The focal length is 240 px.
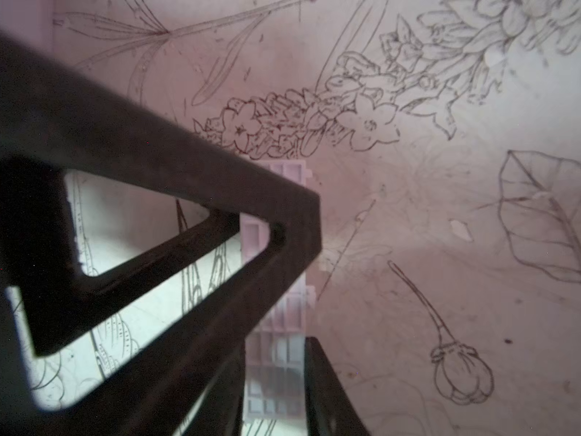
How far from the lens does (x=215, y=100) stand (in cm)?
10.4

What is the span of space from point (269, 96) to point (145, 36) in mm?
67

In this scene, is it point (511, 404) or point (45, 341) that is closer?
point (45, 341)

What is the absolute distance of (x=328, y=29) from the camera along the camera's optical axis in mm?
95

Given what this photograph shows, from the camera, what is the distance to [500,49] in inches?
3.43

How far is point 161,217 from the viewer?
0.111 m

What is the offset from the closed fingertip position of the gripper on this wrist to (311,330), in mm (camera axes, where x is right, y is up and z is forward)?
(14, 6, 7)

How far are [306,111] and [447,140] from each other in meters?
0.052

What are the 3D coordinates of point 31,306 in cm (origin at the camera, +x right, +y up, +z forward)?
(-6.8, -2.2, 6.0)

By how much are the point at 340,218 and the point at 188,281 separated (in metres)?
0.073

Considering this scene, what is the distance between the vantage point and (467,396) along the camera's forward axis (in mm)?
95

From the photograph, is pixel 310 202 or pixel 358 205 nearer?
pixel 310 202

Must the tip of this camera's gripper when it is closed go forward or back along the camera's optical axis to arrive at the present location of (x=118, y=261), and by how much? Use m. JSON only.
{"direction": "forward", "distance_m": 0.020}

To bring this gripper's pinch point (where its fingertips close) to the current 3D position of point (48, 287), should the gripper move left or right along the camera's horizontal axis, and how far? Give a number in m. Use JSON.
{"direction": "left", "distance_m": 0.060}

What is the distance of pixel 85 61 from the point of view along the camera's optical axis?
0.113 m

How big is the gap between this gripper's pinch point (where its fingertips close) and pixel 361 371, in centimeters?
3.5

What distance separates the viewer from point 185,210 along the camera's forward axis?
0.357 feet

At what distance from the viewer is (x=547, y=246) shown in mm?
88

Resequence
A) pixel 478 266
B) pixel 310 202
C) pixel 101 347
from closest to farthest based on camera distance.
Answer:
pixel 310 202
pixel 478 266
pixel 101 347

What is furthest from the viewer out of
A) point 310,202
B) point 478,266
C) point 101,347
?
point 101,347

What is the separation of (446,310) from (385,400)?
40mm

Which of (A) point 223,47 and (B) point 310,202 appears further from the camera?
(A) point 223,47

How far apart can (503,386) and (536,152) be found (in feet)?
0.250

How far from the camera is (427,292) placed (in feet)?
0.312

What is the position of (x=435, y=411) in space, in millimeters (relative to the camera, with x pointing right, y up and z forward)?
(54, -68, 97)

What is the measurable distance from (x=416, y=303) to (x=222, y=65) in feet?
0.390

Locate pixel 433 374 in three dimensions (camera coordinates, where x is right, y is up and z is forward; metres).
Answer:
(0.053, -0.054, 0.096)
